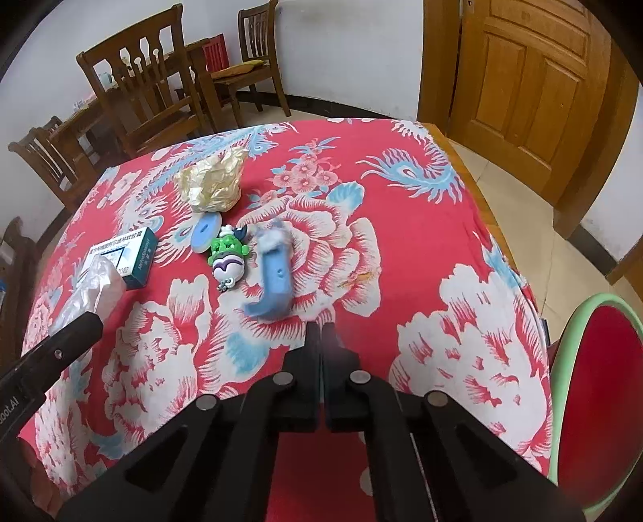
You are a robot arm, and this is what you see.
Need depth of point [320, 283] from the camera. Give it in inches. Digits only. 5.8
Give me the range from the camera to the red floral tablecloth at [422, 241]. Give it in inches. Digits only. 6.2
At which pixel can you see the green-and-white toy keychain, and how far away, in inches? [227, 253], 5.7 inches
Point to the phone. Not visible.
